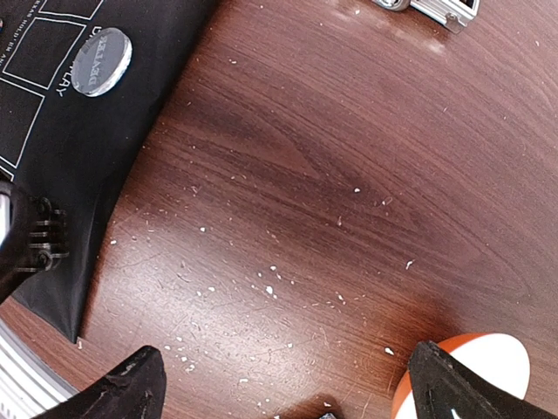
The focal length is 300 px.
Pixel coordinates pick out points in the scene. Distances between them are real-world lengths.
- how far between pixel (309, 115) and pixel (37, 159)
- The vector from pixel (309, 115) to pixel (37, 159) has a length of 22.9 centimeters.
- distance from camera to pixel (37, 159)?
- From the viewpoint of this photo, pixel (37, 159) is 19.1 centimeters away.
- camera to pixel (71, 175) distance pls
- Relative to the camera, pixel (71, 175) sits at a depth of 19.0 centimeters.
- Pixel (98, 68) and pixel (71, 175): distance?
- The distance of pixel (98, 68) from pixel (71, 175) is about 8.8 centimeters.
- How far off is pixel (460, 190) from pixel (334, 293)?
- The distance separating pixel (334, 293) and pixel (460, 190) is roughly 12.6 centimeters.
